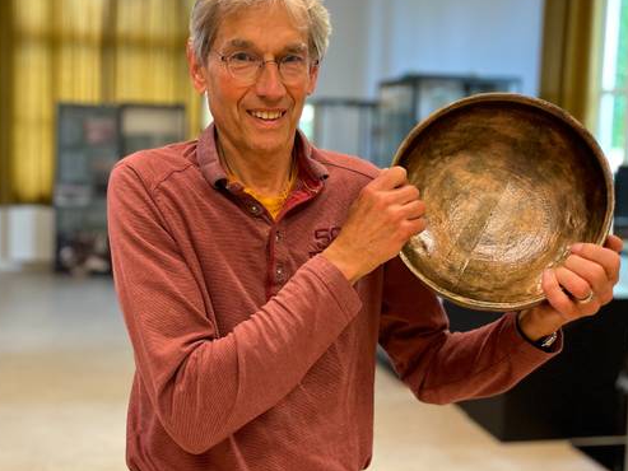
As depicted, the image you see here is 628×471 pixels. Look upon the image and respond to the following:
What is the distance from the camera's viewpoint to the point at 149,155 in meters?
1.15

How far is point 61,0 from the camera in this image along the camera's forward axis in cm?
970

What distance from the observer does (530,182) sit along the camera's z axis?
1.28 m

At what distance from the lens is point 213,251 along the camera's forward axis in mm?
1099

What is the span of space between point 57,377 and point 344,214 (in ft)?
14.1

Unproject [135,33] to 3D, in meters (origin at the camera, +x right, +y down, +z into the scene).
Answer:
(-2.21, -2.50, 9.96)

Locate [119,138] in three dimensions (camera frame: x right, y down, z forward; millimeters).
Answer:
(-2285, -1144, 9448)

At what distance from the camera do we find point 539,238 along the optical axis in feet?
4.15

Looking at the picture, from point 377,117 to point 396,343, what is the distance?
619cm

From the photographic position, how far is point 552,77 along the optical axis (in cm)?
603

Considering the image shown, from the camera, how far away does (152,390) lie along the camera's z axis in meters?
1.02

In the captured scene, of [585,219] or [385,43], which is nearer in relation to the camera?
[585,219]

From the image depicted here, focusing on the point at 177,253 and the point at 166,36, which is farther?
the point at 166,36

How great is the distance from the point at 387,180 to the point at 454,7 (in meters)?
7.35

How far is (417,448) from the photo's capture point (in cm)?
410

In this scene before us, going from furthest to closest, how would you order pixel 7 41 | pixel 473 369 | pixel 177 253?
1. pixel 7 41
2. pixel 473 369
3. pixel 177 253

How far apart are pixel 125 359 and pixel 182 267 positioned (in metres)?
4.76

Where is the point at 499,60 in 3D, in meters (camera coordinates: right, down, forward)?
(1.58, -1.50, 7.12)

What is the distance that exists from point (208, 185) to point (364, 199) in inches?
9.4

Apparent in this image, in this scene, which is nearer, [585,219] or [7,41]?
[585,219]

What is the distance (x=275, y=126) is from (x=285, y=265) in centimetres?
19

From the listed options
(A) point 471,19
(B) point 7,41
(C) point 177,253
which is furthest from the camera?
(B) point 7,41

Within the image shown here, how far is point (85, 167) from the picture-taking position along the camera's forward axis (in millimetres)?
9483
